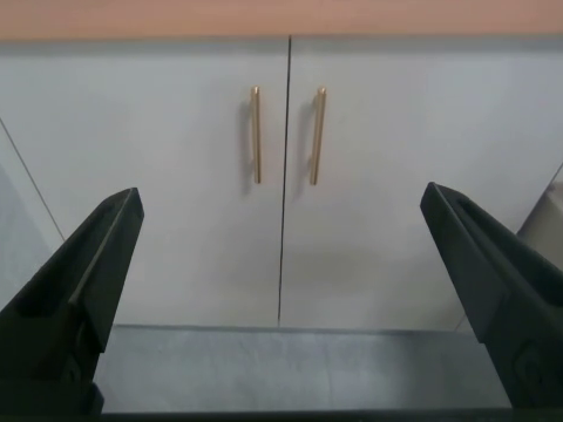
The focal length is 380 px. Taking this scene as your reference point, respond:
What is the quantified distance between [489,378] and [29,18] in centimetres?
110.7

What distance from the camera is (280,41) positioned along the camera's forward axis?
0.417 m

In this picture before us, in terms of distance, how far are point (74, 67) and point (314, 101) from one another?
0.286 metres

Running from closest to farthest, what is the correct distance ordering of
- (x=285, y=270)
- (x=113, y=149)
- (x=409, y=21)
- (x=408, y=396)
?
(x=409, y=21)
(x=113, y=149)
(x=285, y=270)
(x=408, y=396)

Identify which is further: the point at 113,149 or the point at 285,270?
the point at 285,270

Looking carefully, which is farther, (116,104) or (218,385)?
(218,385)

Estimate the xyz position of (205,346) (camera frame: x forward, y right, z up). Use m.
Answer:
(0.944, -0.192, -0.340)

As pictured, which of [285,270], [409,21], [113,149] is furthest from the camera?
[285,270]

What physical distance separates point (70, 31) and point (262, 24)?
207 mm

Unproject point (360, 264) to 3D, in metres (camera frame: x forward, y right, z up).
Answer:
(0.705, 0.141, -0.097)

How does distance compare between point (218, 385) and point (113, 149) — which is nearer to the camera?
point (113, 149)

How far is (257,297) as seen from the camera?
0.780m

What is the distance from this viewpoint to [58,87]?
0.449 metres

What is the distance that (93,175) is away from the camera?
548 mm

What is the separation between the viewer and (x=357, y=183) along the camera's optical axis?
56.5cm

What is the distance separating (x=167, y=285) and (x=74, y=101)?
40.5 centimetres

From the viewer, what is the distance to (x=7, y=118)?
47.9cm

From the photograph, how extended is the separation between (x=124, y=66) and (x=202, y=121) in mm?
109

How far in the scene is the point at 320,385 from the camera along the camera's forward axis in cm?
88.9

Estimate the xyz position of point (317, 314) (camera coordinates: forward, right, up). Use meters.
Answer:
(0.829, 0.074, -0.224)

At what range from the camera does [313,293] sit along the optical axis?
774 mm

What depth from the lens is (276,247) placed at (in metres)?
0.670

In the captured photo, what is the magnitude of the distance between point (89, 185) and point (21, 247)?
0.160 meters
